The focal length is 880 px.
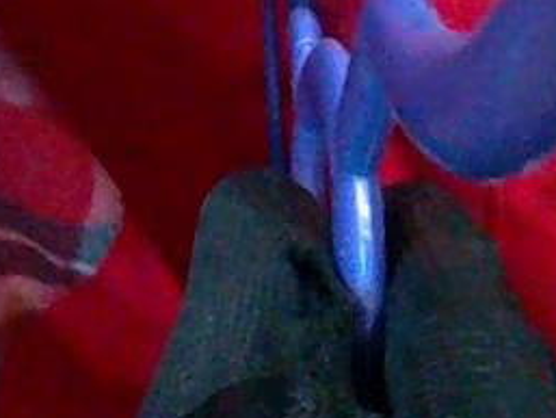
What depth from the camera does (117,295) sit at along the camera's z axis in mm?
177

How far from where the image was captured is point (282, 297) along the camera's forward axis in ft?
0.229

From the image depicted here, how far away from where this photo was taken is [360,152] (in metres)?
0.077

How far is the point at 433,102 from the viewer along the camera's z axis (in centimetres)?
6.3

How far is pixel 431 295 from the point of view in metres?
0.072

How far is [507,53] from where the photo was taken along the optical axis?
6.1cm

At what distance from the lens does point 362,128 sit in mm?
74

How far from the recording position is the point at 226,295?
2.78 inches

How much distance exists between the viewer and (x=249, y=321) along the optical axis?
68mm
